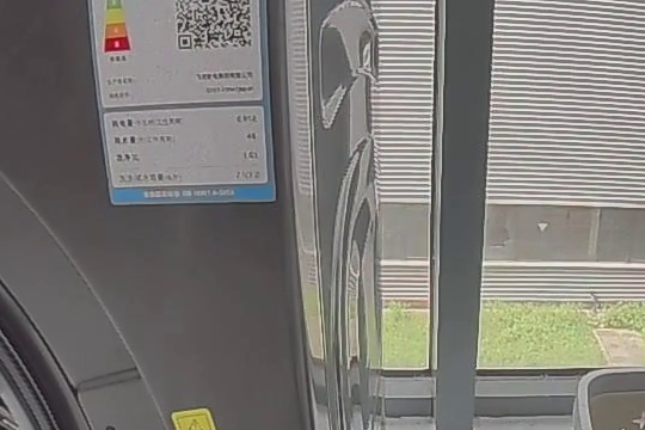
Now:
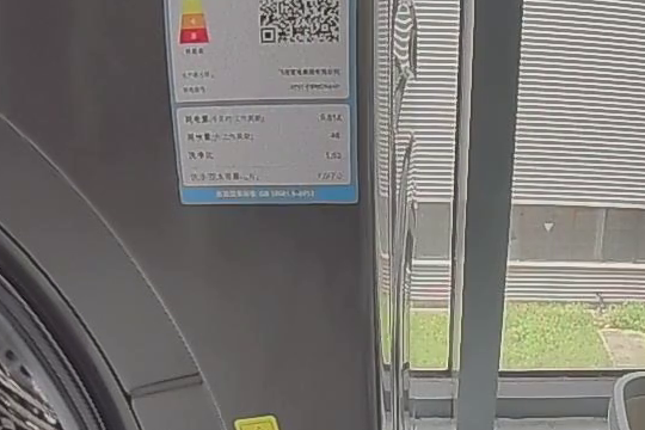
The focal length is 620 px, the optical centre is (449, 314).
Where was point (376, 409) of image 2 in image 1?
[307, 402]
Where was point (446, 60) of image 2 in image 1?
[418, 61]
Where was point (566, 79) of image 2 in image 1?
[560, 79]
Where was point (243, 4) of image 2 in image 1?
[161, 12]
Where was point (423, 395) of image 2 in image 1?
[398, 394]
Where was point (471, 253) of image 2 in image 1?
[446, 253]
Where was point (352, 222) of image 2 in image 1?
[272, 220]
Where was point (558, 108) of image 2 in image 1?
[551, 108]
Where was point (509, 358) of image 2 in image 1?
[499, 357]
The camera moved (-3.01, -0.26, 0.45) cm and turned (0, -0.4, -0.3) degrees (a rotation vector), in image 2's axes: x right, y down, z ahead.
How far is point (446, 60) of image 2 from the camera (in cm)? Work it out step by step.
In image 1: (418, 61)
Lens distortion: too large to triangulate
Depth by eye: about 86.1 cm
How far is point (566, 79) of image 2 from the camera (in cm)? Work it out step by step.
In image 1: (560, 79)
Lens distortion: too large to triangulate
Depth by eye: about 94.1 cm
